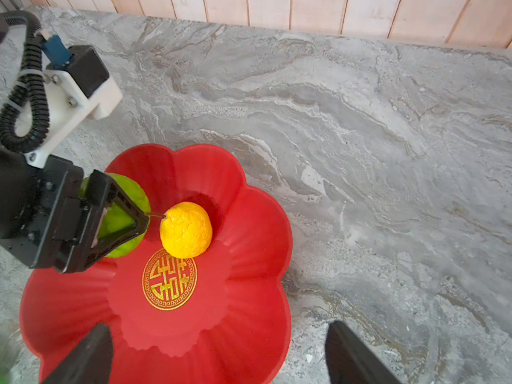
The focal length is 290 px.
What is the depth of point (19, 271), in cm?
34.1
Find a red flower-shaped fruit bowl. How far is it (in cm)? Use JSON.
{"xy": [197, 317], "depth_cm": 27.6}
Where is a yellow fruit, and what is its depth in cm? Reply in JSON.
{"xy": [186, 230], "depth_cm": 26.8}
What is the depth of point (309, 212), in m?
0.302
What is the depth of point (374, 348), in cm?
24.0
